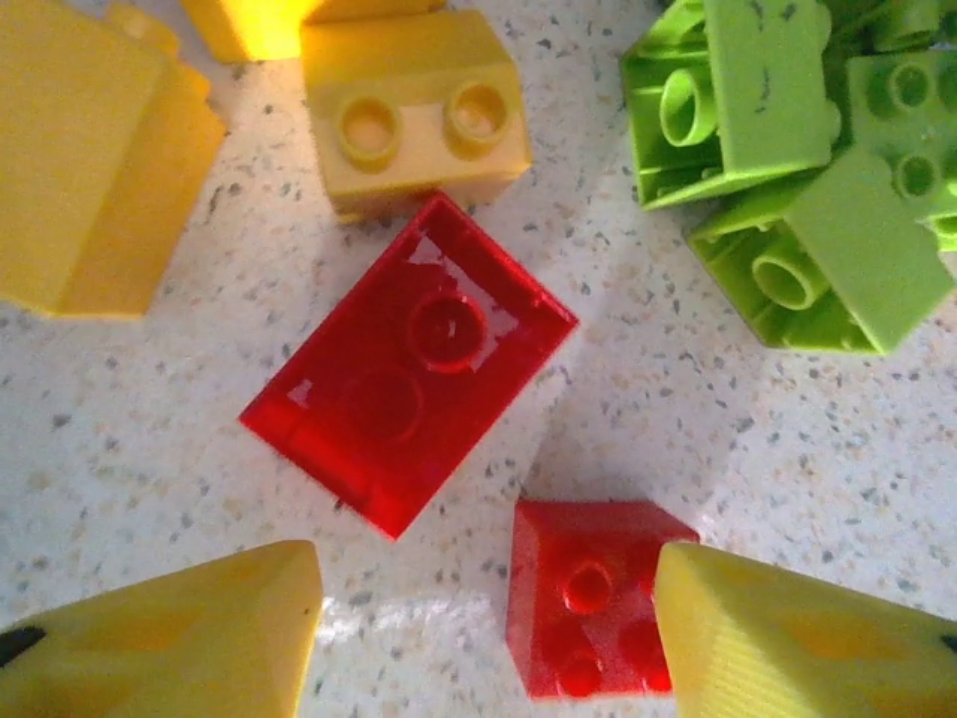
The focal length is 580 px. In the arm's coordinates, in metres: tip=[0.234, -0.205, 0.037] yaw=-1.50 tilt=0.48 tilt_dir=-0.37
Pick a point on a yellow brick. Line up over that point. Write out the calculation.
Yellow brick: at (416, 111)
Going straight down, the gripper lands at: (459, 519)
Error right in the picture ≈ -0.011 m
Error up in the picture ≈ 0.070 m
Picture right, in the arm's axes = (cos(yaw), sin(yaw)) = (cos(-1.50), sin(-1.50)) = (0.071, -0.997)
Picture up, in the arm's axes = (-sin(yaw), cos(yaw)) = (0.997, 0.071)
Move = error right × picture right + error up × picture up = -0.011 × (0.071, -0.997) + 0.070 × (0.997, 0.071) = (0.069, 0.016) m
Target = tip + move = (0.234, -0.205) + (0.069, 0.016) = (0.303, -0.189) m
Distance to move = √(0.069² + 0.016²) = 0.071 m
Lined up to begin with (within 0.02 m)? 0.071 ≥ 0.02, so no
